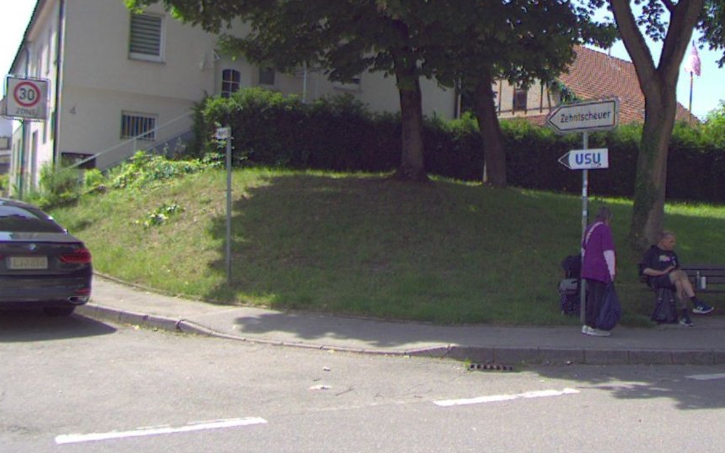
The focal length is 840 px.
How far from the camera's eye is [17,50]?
114 feet

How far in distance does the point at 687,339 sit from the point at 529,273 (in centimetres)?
374

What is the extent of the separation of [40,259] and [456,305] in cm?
524

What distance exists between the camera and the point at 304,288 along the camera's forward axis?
12.1 metres

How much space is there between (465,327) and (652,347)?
7.44 feet

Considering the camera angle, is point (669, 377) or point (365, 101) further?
point (365, 101)

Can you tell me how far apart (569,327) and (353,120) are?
1278 centimetres

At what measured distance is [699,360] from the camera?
357 inches

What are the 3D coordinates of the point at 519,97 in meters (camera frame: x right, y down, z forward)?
(9.34, -7.33, 48.96)

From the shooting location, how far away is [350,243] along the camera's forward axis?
14.3 metres

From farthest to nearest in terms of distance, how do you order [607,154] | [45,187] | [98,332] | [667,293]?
[607,154]
[45,187]
[667,293]
[98,332]

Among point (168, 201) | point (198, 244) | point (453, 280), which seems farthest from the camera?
point (168, 201)

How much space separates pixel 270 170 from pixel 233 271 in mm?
6615

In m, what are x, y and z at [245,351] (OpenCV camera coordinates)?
(-1.25, 1.30, 9.21)

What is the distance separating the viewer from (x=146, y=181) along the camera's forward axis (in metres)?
19.5

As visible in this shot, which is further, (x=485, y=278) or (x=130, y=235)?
(x=130, y=235)

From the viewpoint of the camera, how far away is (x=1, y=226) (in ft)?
33.6

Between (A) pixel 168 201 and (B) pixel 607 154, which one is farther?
(B) pixel 607 154

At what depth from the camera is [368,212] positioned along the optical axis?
15.9 m

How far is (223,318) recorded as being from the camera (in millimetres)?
10786

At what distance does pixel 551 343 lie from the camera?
9284 mm

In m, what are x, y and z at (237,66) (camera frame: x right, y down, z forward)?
(-3.57, -4.42, 24.31)

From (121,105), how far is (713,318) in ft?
55.5
